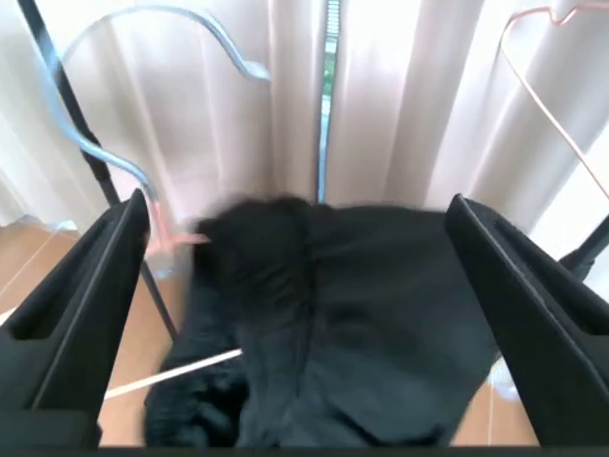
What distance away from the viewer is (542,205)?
686 millimetres

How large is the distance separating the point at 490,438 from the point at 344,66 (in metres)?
1.119

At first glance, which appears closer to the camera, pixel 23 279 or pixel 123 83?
pixel 123 83

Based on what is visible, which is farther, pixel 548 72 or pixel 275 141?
pixel 275 141

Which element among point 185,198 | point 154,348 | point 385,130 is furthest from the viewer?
point 154,348

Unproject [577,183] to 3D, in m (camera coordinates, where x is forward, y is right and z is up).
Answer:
(0.631, 0.399, 0.066)

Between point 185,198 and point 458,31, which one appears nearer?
point 458,31

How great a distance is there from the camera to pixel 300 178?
83.6cm

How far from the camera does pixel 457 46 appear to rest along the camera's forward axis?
22.16 inches

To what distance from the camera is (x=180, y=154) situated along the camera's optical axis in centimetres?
93.0

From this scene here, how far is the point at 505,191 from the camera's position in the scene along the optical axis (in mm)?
729

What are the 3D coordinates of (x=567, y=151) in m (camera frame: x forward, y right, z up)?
(0.619, 0.378, 0.111)

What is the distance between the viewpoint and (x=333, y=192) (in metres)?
0.821

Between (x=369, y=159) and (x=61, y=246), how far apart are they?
1.432 m

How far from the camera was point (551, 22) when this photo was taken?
510 millimetres

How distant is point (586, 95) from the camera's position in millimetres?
555

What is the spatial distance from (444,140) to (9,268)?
1.700 metres

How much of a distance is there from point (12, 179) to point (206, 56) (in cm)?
114.5

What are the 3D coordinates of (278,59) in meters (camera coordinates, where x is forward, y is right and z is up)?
(0.664, -0.042, 0.276)

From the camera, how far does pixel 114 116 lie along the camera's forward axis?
0.920 metres

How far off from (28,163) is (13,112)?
0.239 metres

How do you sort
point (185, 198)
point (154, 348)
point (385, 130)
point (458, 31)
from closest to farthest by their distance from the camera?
point (458, 31), point (385, 130), point (185, 198), point (154, 348)

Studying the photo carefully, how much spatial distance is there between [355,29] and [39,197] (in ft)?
4.403
